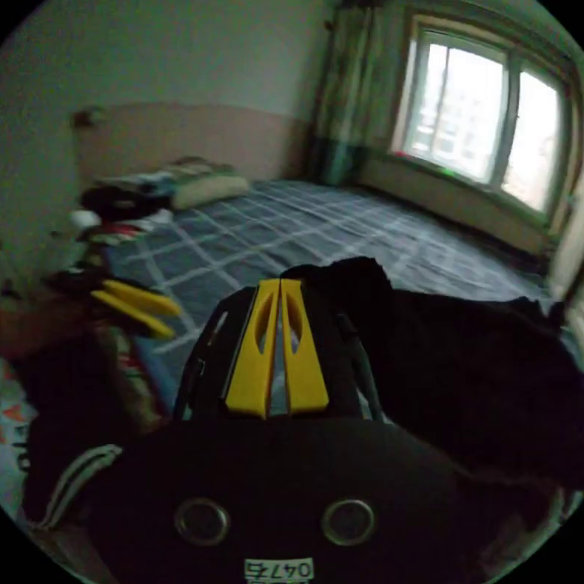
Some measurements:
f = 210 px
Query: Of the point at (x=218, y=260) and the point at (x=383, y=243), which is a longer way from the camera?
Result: The point at (x=383, y=243) is the more distant one.
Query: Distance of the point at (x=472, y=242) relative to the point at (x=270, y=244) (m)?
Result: Straight line: 1.896 m.
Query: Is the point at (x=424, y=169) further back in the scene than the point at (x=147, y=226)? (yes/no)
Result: Yes
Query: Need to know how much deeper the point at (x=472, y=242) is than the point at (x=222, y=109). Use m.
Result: Something like 0.230 m.
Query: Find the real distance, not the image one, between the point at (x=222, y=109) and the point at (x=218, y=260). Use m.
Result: Roughly 1.501 m.
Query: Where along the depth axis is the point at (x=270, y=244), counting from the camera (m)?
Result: It's roughly 0.857 m from the lens.
